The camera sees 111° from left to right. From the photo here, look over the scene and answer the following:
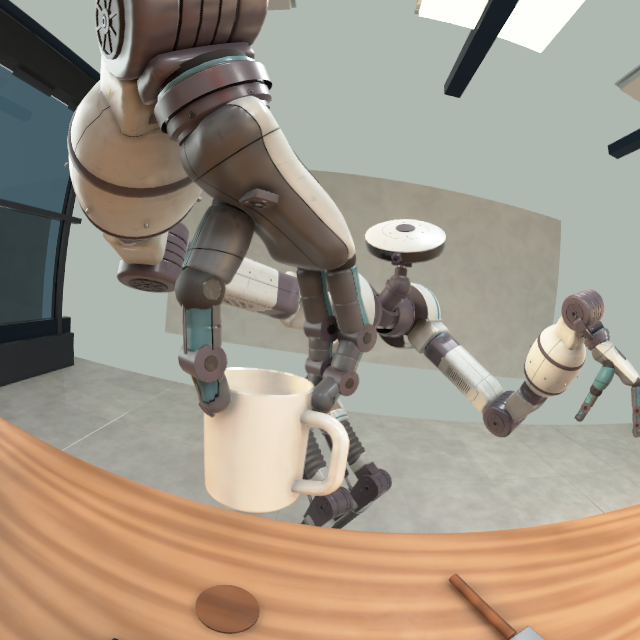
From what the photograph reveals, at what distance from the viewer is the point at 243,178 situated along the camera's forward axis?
6.04 inches

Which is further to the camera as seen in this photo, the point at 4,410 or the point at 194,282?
the point at 4,410

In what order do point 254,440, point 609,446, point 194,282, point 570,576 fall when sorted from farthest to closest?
point 609,446, point 570,576, point 254,440, point 194,282

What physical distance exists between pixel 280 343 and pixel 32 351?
404.4 cm

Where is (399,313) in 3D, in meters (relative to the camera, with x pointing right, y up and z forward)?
(0.253, 0.021, 1.026)

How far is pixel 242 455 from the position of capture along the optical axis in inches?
8.03

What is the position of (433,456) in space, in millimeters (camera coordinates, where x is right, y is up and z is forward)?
(876, -1054, 2291)

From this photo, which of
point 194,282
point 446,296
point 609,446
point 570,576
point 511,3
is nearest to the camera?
point 194,282

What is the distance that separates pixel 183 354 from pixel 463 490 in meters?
2.189

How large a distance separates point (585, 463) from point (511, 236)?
4.568 m

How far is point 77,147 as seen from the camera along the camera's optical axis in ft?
0.571

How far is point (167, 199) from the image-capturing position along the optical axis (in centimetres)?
23.6

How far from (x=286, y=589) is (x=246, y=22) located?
564 mm

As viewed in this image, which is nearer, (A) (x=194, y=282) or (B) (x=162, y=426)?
(A) (x=194, y=282)

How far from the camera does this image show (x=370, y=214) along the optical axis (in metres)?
5.518

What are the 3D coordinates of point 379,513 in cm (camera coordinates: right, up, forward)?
(32.2, -104.8, 155.4)

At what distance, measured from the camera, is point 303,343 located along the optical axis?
577.2cm

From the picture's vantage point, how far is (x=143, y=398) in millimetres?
2628

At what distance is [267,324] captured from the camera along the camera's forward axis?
5.784 meters

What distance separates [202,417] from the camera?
2.507m

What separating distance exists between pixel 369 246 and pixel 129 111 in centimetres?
82.1

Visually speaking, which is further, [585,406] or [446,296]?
[446,296]

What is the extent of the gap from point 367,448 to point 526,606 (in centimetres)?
217.3
